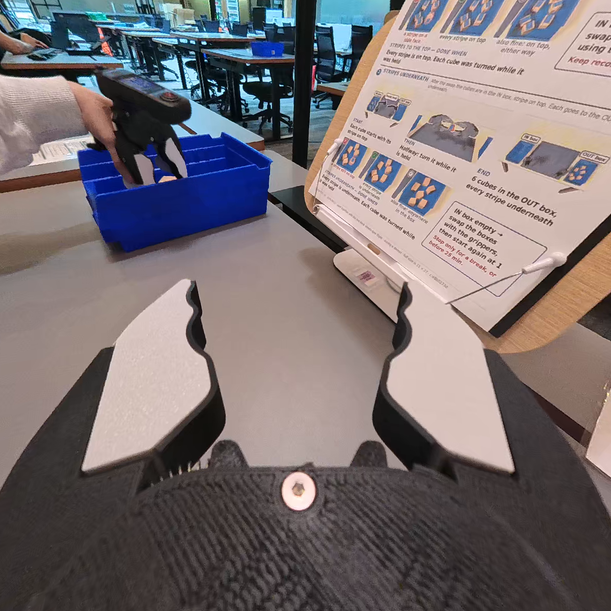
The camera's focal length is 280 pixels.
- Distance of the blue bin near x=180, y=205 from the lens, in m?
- It's about 0.445 meters away.
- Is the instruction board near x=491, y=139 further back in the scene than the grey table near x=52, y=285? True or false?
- false
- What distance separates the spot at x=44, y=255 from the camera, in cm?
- That's 43.3 centimeters.
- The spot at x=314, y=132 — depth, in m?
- That's 3.555 meters.
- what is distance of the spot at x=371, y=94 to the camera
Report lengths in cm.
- About 32.4 centimeters.
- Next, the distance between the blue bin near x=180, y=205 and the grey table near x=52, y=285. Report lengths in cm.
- The distance is about 21.1 centimeters.
